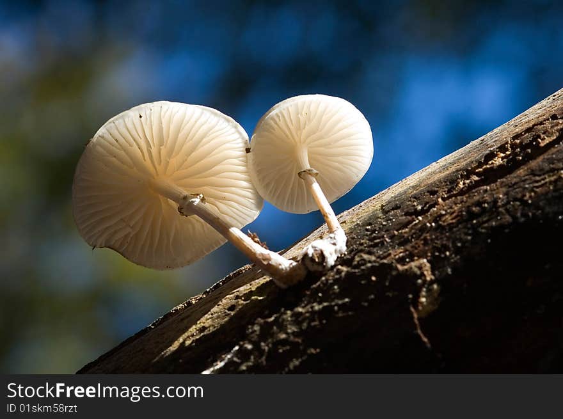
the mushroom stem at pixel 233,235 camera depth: 15.9cm
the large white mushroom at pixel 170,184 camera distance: 17.9cm
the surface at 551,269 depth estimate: 11.9cm
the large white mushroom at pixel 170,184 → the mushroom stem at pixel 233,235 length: 3.0cm
